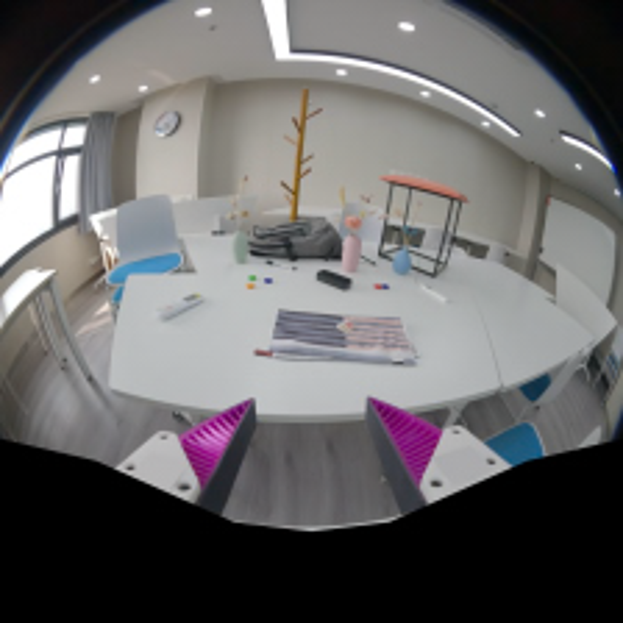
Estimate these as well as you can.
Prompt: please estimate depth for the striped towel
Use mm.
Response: 603 millimetres

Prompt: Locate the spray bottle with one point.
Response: I don't see a spray bottle.

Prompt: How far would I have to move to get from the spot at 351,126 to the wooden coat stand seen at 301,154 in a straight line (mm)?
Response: 1736 millimetres

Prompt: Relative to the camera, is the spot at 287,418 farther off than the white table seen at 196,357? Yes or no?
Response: no

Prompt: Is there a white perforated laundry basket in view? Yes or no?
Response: no

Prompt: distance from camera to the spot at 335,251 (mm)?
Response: 1120 millimetres

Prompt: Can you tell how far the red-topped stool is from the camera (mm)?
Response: 916 millimetres

